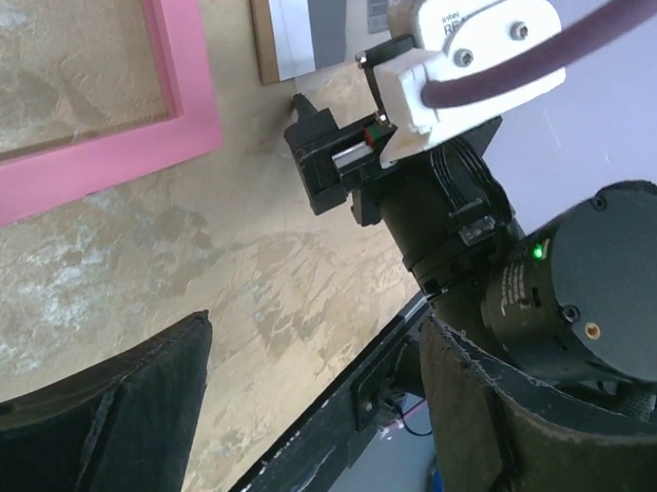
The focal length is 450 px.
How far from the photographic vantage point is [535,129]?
2.102ft

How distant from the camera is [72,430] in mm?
68

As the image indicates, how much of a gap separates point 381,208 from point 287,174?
10.5 cm

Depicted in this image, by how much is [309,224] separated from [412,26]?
22.6cm

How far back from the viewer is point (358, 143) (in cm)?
19.6

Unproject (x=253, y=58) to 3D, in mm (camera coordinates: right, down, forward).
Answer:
(-44, -110, 266)

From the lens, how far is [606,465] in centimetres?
4.6

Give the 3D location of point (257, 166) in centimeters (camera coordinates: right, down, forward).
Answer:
(-4.5, -5.0, 28.8)

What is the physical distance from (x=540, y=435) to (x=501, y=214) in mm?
157

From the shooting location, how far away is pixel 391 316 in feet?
1.713

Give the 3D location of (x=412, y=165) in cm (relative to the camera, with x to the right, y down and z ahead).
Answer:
(3.9, -3.7, 20.7)

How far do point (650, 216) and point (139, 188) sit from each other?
0.688 feet

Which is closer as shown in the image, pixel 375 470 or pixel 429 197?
pixel 429 197

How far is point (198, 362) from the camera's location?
0.427 ft

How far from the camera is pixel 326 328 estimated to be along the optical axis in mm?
402

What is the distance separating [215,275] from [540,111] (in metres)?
0.549

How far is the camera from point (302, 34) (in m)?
0.290

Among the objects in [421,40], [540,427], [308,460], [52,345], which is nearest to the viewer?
[540,427]

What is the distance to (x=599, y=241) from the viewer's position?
0.130m

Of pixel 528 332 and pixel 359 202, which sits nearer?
pixel 528 332

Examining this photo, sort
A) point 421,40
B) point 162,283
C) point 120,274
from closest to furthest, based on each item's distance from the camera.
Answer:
point 421,40 < point 120,274 < point 162,283

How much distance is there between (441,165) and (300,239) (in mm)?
158

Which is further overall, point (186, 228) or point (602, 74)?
point (602, 74)
